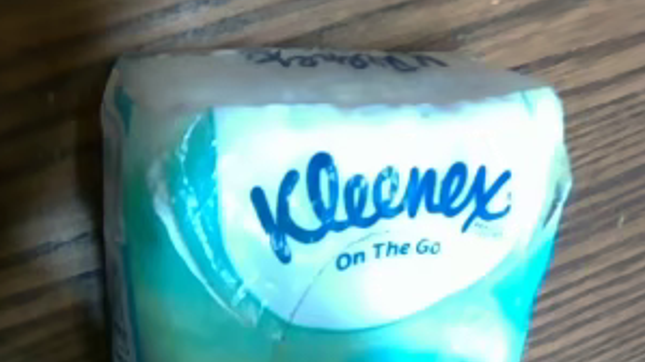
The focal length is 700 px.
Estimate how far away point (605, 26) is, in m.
0.11
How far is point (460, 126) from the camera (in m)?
0.08
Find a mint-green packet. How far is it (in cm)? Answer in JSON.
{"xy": [337, 182], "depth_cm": 7.5}
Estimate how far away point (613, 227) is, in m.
0.13
